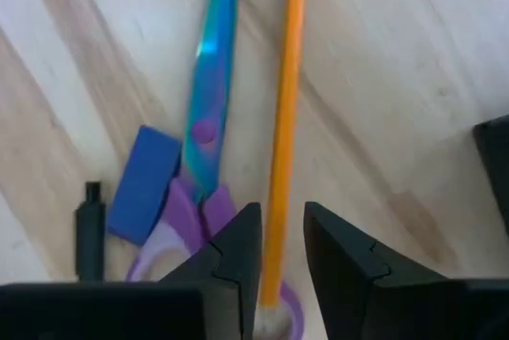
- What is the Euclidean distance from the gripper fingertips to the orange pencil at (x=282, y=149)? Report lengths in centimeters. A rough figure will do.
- Around 3 cm
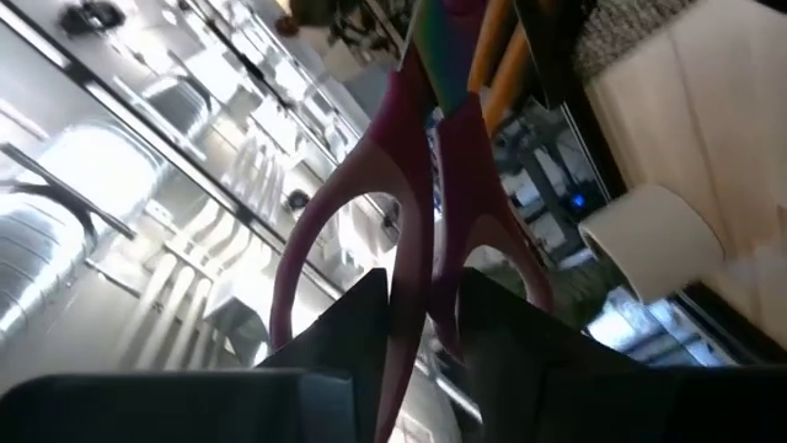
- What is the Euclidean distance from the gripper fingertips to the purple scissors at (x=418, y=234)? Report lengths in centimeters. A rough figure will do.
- Around 2 cm
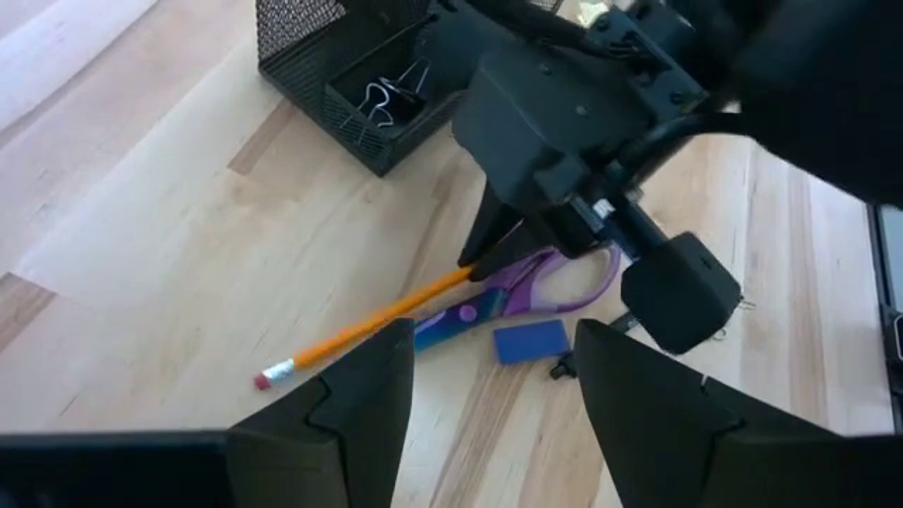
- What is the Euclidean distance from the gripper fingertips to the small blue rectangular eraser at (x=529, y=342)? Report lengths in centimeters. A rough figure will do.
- Around 16 cm
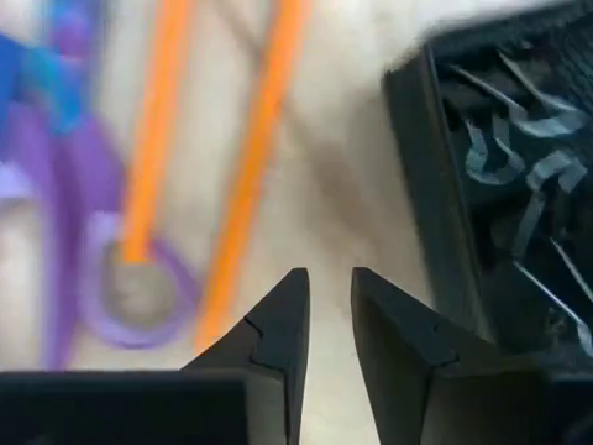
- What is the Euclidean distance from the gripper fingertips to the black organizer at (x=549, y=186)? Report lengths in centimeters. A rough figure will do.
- Around 8 cm
